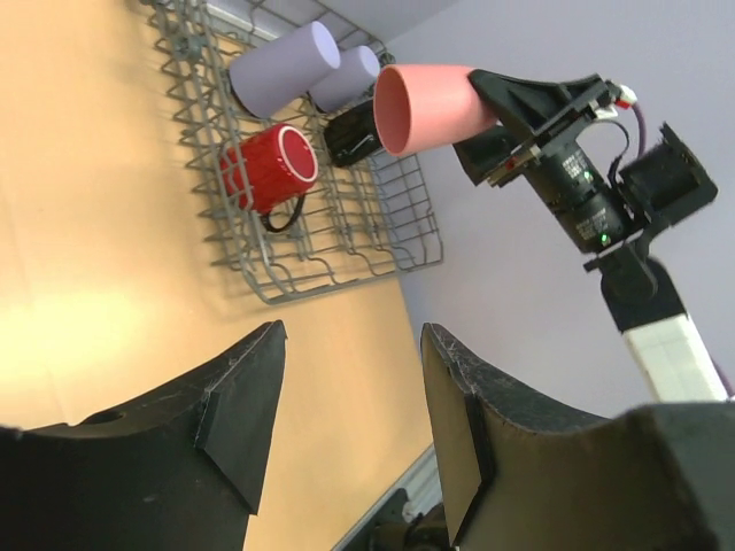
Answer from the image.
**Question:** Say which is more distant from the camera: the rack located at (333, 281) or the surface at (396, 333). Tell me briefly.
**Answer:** The more distant is the surface at (396, 333).

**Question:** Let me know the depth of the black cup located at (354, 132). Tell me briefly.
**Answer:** I'd estimate 717mm.

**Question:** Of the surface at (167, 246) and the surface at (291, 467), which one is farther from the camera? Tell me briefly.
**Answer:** It would be the surface at (291, 467).

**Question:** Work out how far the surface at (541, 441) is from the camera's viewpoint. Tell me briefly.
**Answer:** I'd say 48mm.

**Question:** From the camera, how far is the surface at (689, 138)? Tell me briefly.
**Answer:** 621mm from the camera.

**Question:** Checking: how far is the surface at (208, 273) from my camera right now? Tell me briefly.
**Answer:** Roughly 505mm from the viewpoint.

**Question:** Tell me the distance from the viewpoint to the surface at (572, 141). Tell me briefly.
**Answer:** Approximately 415mm.

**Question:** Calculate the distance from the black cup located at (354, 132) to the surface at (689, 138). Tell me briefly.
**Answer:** 483mm or so.

